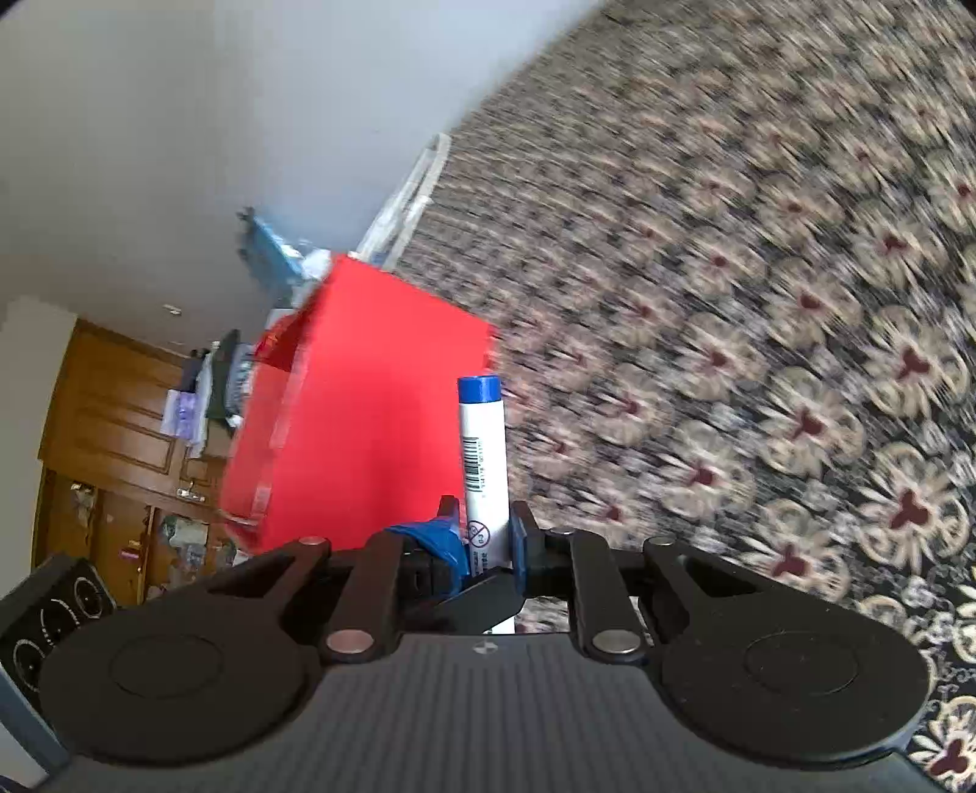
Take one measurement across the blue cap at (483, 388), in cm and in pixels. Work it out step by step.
True size ≈ 1.1 cm
Endpoints: (458, 391), (501, 387)
Apparent size = √((501 − 458)² + (391 − 387)²) = 43 px
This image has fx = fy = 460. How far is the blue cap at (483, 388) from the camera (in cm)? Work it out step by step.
Distance from the camera = focal length × true size ÷ apparent size = 460 × 1.1 ÷ 43 = 11.8 cm
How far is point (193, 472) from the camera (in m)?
2.235
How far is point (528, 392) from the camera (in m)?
0.281
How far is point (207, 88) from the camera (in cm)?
55.7
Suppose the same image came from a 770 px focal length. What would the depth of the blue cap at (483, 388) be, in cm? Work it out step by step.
Distance from the camera = focal length × true size ÷ apparent size = 770 × 1.1 ÷ 43 = 19.7 cm
